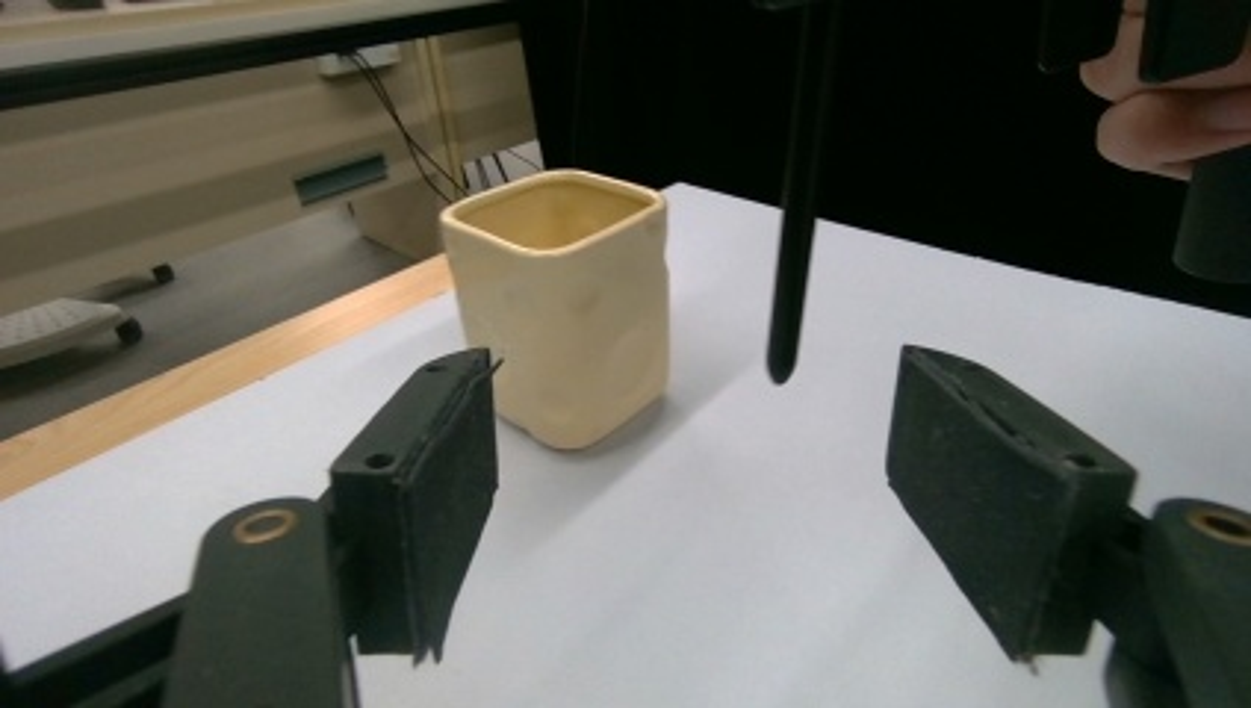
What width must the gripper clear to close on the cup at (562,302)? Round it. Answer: 10 cm
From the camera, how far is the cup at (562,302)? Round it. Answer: 26 cm
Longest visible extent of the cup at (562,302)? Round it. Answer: 13 cm
